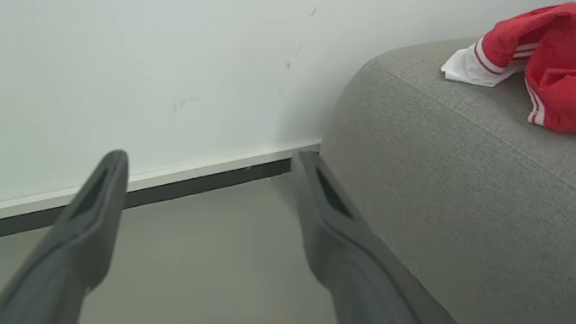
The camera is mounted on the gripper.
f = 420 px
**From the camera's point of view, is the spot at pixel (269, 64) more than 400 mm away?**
Yep

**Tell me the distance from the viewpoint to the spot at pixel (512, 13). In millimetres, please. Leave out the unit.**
990

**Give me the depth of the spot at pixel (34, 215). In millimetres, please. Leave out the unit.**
625

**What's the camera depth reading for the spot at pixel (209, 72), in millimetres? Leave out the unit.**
659

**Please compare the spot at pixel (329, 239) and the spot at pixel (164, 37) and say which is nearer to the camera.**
spot at pixel (329, 239)

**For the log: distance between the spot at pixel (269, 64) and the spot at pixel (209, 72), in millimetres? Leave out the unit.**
111

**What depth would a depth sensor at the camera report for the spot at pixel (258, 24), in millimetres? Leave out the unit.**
657

